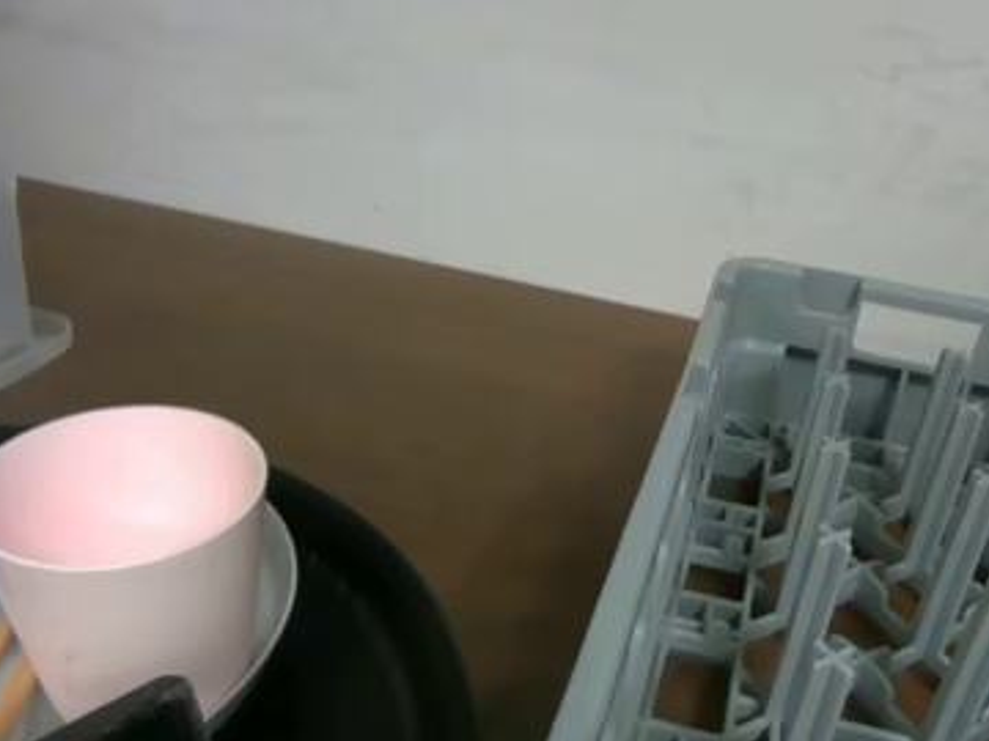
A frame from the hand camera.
Are the gripper fingertips closer than 51 cm to the small pink cup? Format: JSON Answer: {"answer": true}
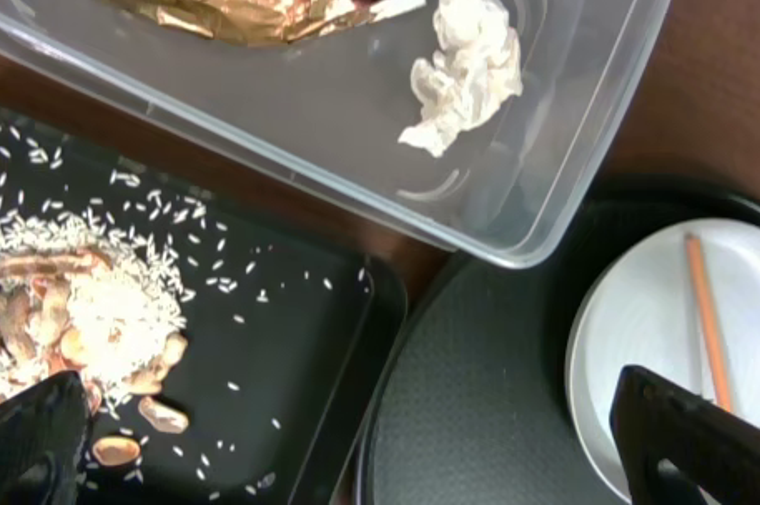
Are the gripper fingertips closer than 15 cm to the small black tray near (305,356)? Format: JSON Answer: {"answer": false}
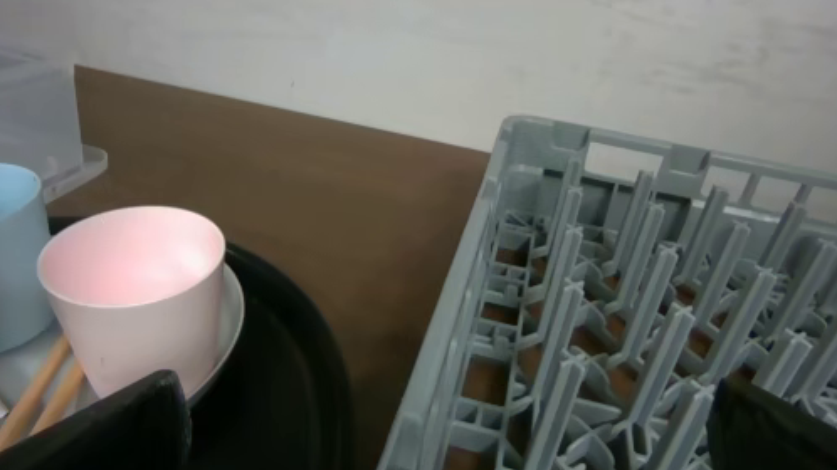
Are the gripper fingertips closer than 51 cm to the small pink cup? Format: JSON Answer: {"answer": true}
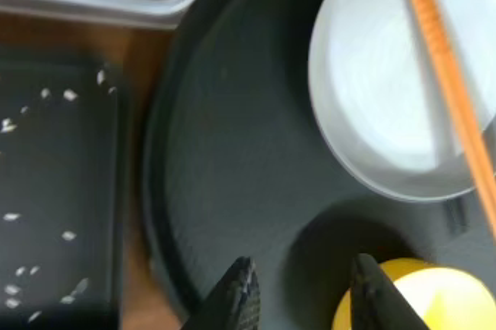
Are the gripper fingertips closer than 9 cm to the small black tray near (252,193)? Format: JSON Answer: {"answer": false}
